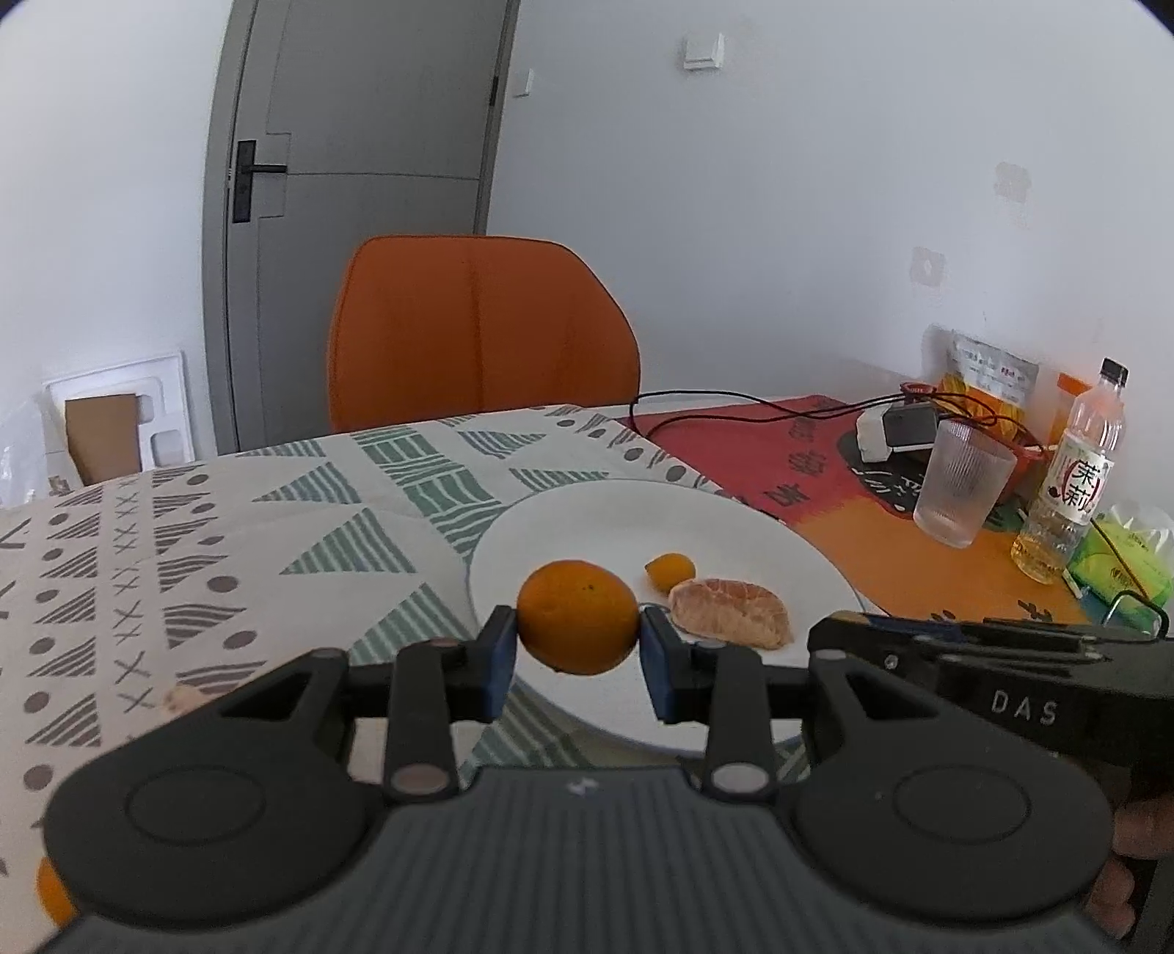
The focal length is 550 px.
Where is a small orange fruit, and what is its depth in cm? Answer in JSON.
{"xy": [577, 610], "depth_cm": 13.7}
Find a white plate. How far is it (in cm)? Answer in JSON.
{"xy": [617, 525], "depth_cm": 33.3}
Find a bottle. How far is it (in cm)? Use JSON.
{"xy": [1049, 534], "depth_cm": 37.7}
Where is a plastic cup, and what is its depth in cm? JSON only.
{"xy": [968, 472], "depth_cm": 39.7}
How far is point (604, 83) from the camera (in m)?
1.05
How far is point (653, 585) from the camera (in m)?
0.31
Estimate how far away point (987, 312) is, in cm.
58.3
